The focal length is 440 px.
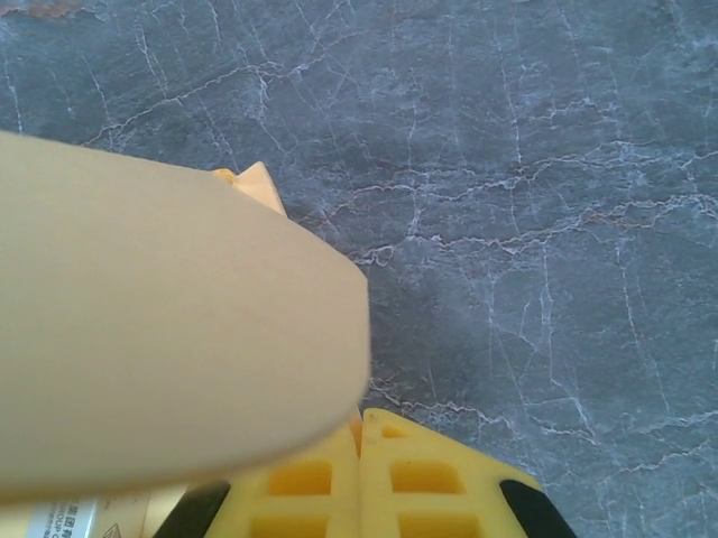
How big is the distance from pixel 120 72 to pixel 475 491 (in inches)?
6.04

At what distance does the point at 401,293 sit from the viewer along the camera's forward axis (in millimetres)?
132

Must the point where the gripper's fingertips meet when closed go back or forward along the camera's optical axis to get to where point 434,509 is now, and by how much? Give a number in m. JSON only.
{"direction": "back", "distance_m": 0.035}

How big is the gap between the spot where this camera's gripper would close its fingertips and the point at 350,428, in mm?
14

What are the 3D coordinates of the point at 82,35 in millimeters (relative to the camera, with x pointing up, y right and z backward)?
(74, -91, -140)

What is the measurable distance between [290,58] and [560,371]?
0.126 metres

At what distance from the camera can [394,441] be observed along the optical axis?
7.5 centimetres

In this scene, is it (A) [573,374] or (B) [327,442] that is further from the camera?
(A) [573,374]

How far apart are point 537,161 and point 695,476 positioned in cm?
10.2

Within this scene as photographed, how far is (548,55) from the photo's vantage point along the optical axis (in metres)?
0.132

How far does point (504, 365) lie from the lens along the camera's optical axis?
0.424 feet

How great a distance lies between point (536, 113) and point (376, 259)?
0.066 m

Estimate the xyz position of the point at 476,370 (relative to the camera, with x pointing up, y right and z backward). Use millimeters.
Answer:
(-31, 33, -130)

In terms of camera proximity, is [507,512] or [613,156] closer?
[507,512]

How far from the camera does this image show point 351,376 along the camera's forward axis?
9.2cm

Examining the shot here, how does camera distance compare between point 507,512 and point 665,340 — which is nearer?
point 507,512

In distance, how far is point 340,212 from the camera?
5.26 inches

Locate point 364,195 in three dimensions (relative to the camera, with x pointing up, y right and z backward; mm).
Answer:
(21, 0, -133)

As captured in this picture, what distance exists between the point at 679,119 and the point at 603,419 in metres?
0.092

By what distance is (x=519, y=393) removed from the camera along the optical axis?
12.9 centimetres

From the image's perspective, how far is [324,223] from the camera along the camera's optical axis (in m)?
0.134

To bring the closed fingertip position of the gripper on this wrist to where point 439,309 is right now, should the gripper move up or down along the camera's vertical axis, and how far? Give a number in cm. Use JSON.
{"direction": "up", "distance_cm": 2.2}

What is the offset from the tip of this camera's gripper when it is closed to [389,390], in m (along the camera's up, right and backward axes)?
(-0.002, 0.007, -0.037)

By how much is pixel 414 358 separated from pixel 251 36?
0.367 ft

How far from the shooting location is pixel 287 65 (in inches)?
5.36
